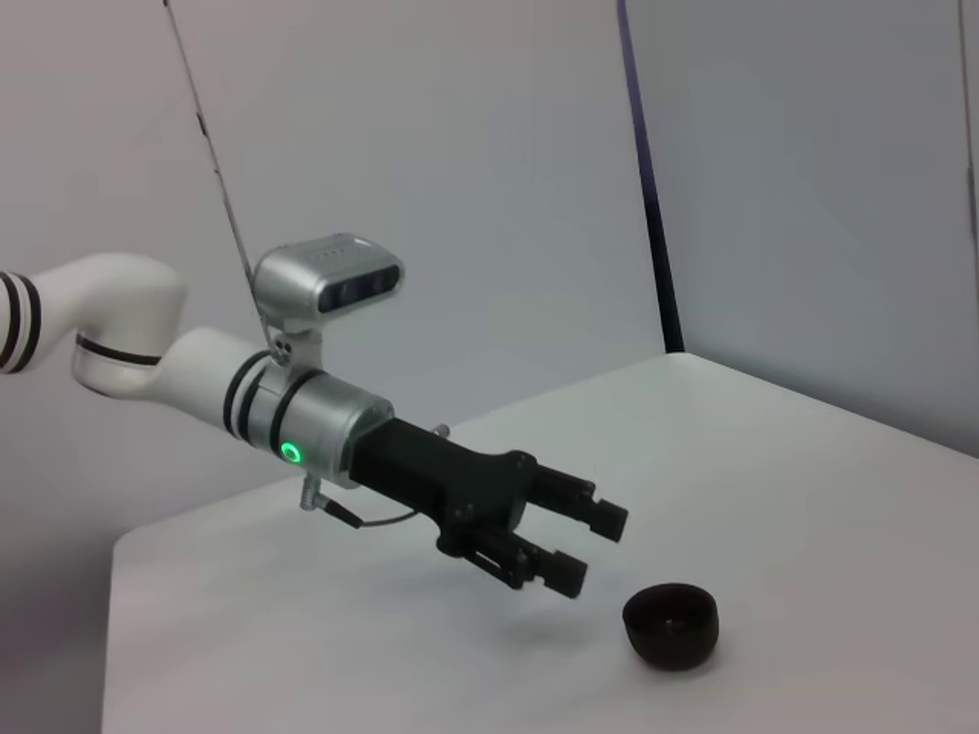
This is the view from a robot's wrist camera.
How wide must the gripper open to fit around the teacup? I need it in mm. No need to be exact.
Answer:
48
Say the depth of the teacup. I need it in mm. No need to be exact.
Answer:
511
